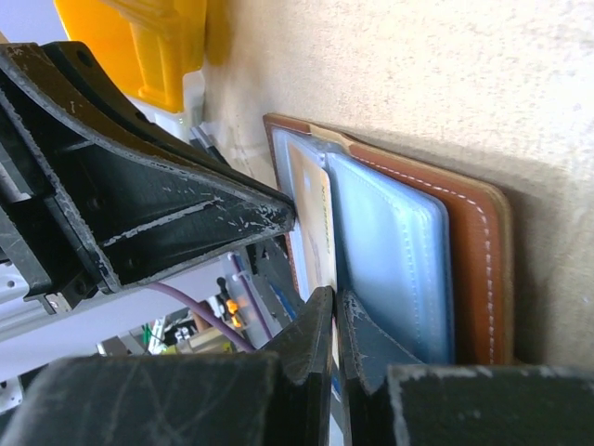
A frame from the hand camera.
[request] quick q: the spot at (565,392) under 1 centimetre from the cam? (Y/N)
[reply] N.
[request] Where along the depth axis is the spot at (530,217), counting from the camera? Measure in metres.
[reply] Roughly 0.072 metres.
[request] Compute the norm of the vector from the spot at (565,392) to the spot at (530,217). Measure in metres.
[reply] Roughly 0.051 metres.
